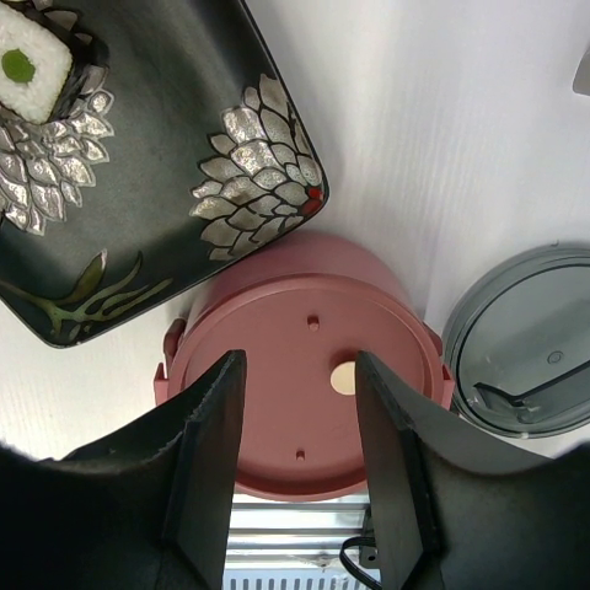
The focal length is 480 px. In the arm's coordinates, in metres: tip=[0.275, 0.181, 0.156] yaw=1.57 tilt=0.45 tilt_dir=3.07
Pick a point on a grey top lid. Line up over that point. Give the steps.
Grey top lid: at (552, 338)
Going straight down, the gripper lands at: (294, 262)
Gap right in the image: about 0.169 m
Gap up in the image: about -0.073 m
Image right, in the arm's axes = (cos(yaw), sin(yaw)) = (cos(1.57), sin(1.57)) = (0.001, 1.000)
Image up, in the arm's axes = (-sin(yaw), cos(yaw)) = (-1.000, 0.001)
Move = gap right * image right + gap up * image up = 0.169 * (0.001, 1.000) + (-0.073) * (-1.000, 0.001) = (0.073, 0.169) m
Goal = tip + move = (0.275, 0.181) + (0.073, 0.169) = (0.348, 0.350) m
Distance to move = sqrt(0.073^2 + 0.169^2) = 0.184 m
Lined up already (within 0.02 m)? 0.184 >= 0.02, so no
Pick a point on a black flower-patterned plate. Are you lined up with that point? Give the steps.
Black flower-patterned plate: at (107, 150)
Going straight down, the gripper lands at: (294, 262)
Gap right in the image: about -0.097 m
Gap up in the image: about 0.049 m
Image right, in the arm's axes = (cos(yaw), sin(yaw)) = (cos(1.57), sin(1.57)) = (0.001, 1.000)
Image up, in the arm's axes = (-sin(yaw), cos(yaw)) = (-1.000, 0.001)
Move = gap right * image right + gap up * image up = -0.097 * (0.001, 1.000) + 0.049 * (-1.000, 0.001) = (-0.049, -0.097) m
Goal = tip + move = (0.275, 0.181) + (-0.049, -0.097) = (0.226, 0.084) m
Distance to move = sqrt((-0.049)^2 + (-0.097)^2) = 0.109 m
Lined up (within 0.02 m)? 0.109 >= 0.02, so no
